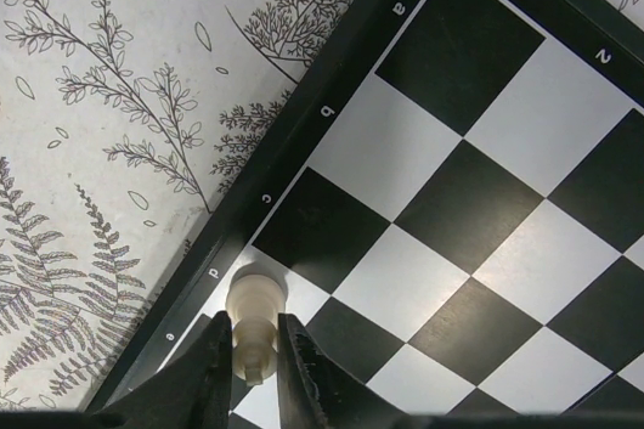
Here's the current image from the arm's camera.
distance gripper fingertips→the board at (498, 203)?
80mm.

